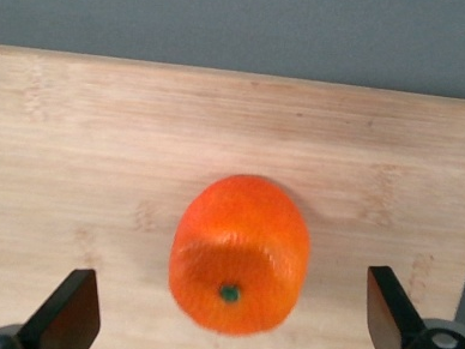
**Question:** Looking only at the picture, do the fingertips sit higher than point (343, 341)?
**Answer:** yes

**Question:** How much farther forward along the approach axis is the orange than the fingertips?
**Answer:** 3.6 centimeters

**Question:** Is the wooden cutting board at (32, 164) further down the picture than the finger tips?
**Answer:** no

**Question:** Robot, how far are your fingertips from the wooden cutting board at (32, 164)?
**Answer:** 15.0 centimeters

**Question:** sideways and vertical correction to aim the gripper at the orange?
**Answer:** 0.0 centimeters to the right; 0.3 centimeters up

